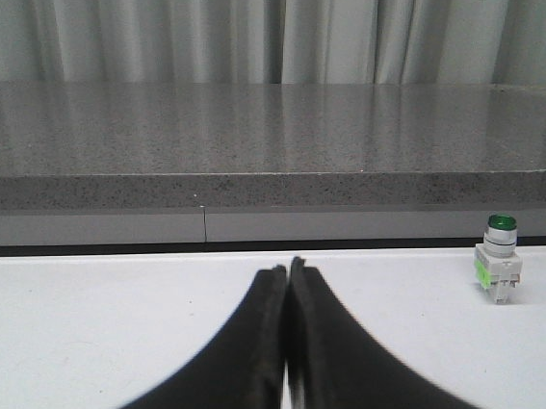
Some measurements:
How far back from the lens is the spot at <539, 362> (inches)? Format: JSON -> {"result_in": 14.8}
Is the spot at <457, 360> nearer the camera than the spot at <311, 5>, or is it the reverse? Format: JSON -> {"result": "spot at <457, 360>"}
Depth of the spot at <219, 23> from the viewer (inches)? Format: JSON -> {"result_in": 42.3}
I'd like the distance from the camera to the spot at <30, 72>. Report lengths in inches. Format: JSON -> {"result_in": 43.8}
